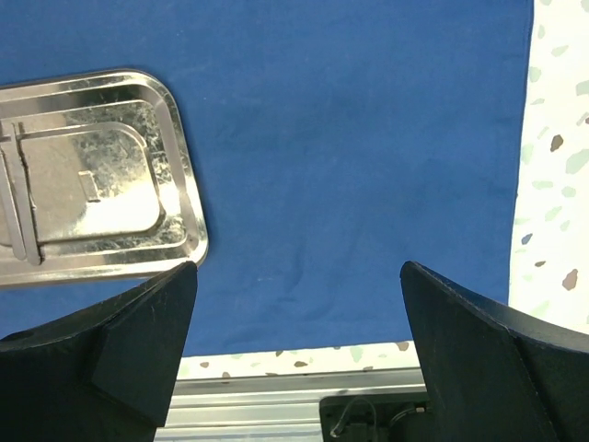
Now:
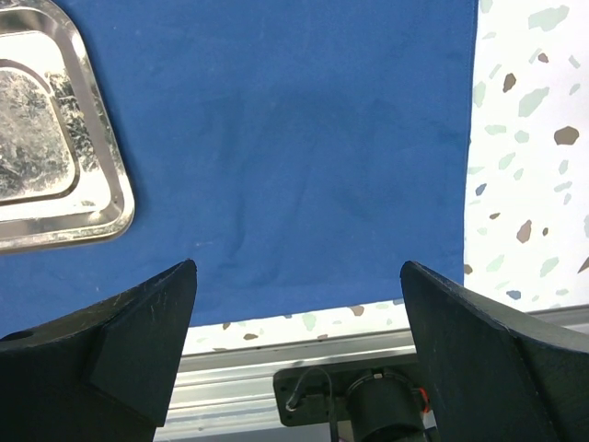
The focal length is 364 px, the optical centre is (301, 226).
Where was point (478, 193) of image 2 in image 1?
[523, 242]
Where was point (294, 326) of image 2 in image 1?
[342, 357]
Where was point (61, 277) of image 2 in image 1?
hidden
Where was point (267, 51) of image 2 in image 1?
[332, 116]
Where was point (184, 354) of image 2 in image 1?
[236, 376]
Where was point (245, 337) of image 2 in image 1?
[295, 364]
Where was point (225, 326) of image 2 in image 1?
[277, 353]
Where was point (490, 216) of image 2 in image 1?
[535, 264]
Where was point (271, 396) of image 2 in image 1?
[316, 421]
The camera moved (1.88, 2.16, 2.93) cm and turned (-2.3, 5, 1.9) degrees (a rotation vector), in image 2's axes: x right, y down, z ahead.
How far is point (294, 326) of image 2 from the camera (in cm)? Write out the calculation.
Same point in image 1: (342, 357)
Lens distortion: small
Without the rotation = (342, 357) rotated by (2.3, -5, -1.9) degrees = (314, 339)
Parallax in x = 314 - 294 = 20 px
Pixels from centre = 314 - 301 = 13 px
Depth = (focal length * move right - pixels from centre * move ahead) / parallax = (364 * 1.88 - 13 * 2.93) / 20 = (684.32 - 38.09) / 20 = 646.23 / 20 = 32.3 cm
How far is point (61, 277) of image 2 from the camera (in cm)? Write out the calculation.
Same point in image 1: hidden, so can't triangulate
Estimated depth ~ 29.6 cm
